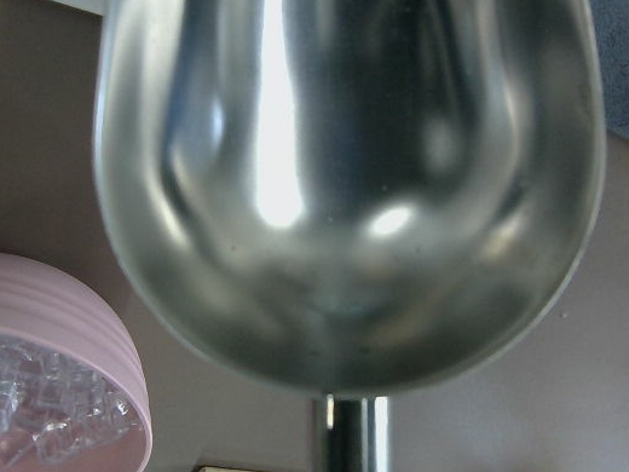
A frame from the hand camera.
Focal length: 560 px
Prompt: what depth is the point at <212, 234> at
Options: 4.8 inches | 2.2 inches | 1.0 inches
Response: 4.8 inches

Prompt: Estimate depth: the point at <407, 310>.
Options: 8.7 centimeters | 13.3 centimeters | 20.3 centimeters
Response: 13.3 centimeters

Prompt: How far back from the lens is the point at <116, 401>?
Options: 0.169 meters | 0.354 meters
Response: 0.354 meters

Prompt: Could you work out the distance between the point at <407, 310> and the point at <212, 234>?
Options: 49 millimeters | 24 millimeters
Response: 49 millimeters

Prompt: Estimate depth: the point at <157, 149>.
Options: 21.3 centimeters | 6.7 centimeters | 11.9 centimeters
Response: 11.9 centimeters

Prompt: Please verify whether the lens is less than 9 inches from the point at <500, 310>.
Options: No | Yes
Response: Yes

